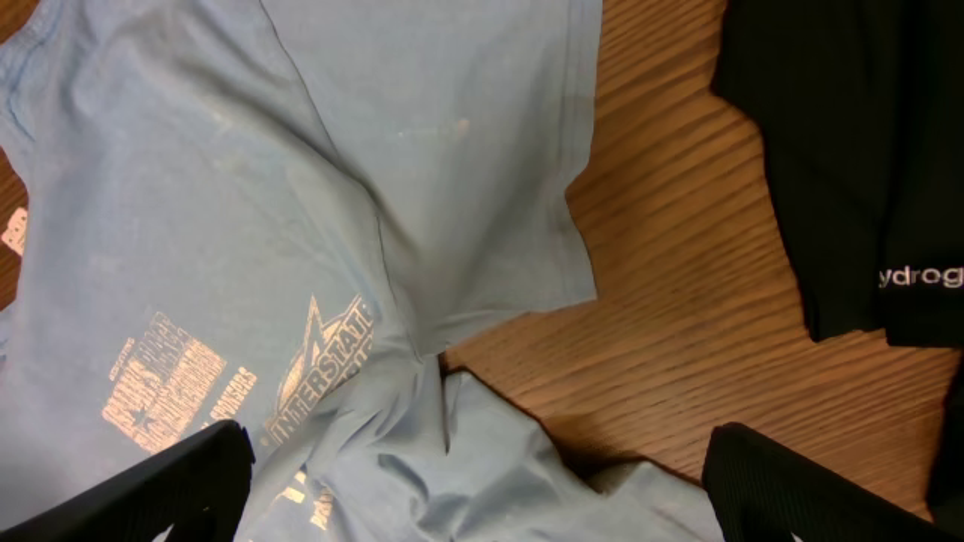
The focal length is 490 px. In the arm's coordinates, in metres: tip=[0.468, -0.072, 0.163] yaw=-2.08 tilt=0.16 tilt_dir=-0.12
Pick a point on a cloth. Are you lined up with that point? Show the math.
Cloth: at (298, 217)
Where the gripper would land: (498, 246)
Gap right in the picture ≈ -0.107 m
Gap up in the picture ≈ 0.013 m
Picture right, in the arm's axes = (cos(yaw), sin(yaw)) = (cos(-2.08), sin(-2.08)) = (-0.487, -0.873)
Picture up, in the arm's axes = (-sin(yaw), cos(yaw)) = (0.873, -0.487)
Move = gap right × picture right + gap up × picture up = -0.107 × (-0.487, -0.873) + 0.013 × (0.873, -0.487) = (0.063, 0.087) m
Goal = tip + move = (0.468, -0.072) + (0.063, 0.087) = (0.531, 0.015) m
Distance to move = √(0.063² + 0.087²) = 0.107 m
Lined up (within 0.02 m)? 0.107 ≥ 0.02, so no
